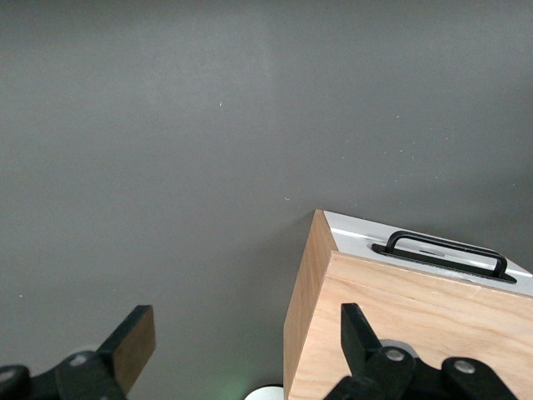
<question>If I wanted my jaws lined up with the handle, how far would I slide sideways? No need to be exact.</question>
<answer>33 cm to the right</answer>
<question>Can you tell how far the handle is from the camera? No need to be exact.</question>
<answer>45 cm</answer>
